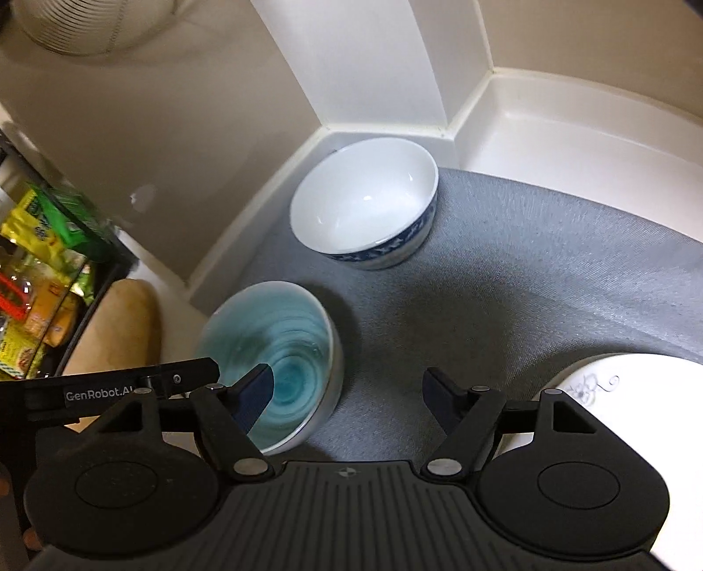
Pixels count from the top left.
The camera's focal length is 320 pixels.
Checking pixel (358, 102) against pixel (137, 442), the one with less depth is pixel (137, 442).
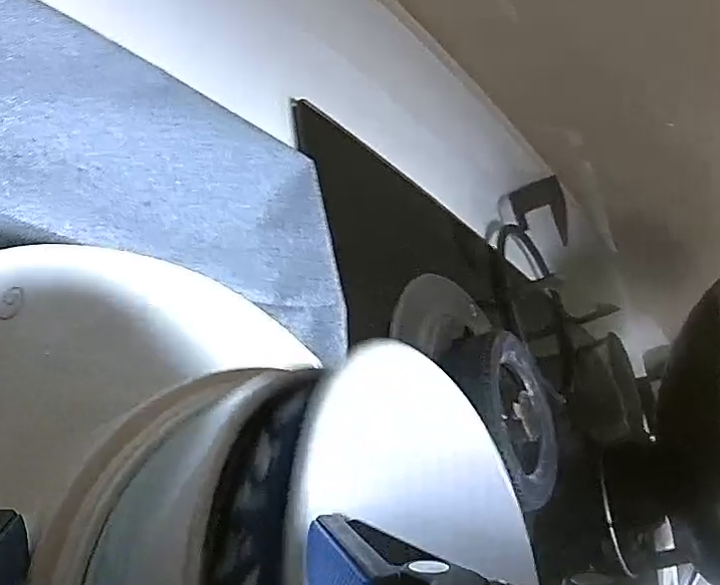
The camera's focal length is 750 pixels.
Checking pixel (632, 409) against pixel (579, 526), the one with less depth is pixel (579, 526).
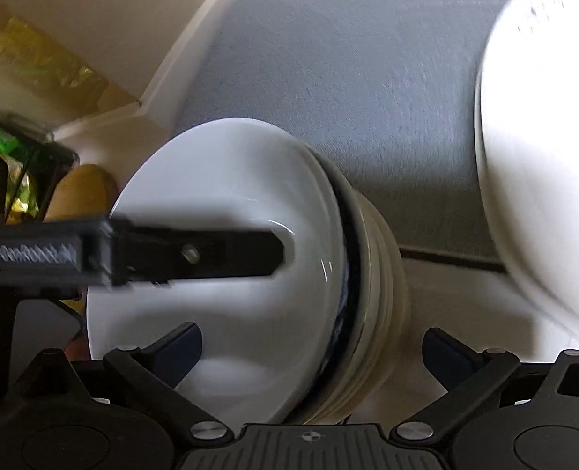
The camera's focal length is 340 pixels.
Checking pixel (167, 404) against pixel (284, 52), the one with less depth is pixel (167, 404).
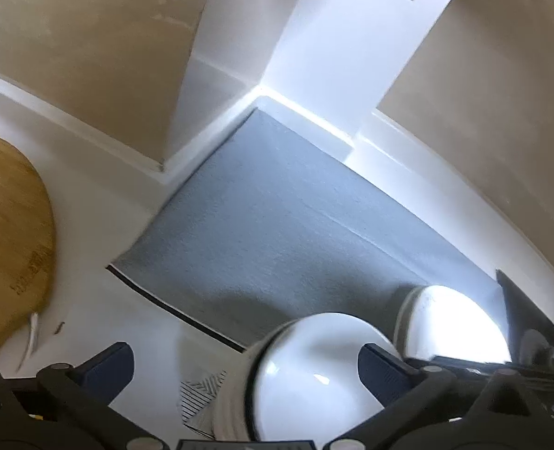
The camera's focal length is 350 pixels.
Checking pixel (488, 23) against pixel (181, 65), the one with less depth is pixel (181, 65).
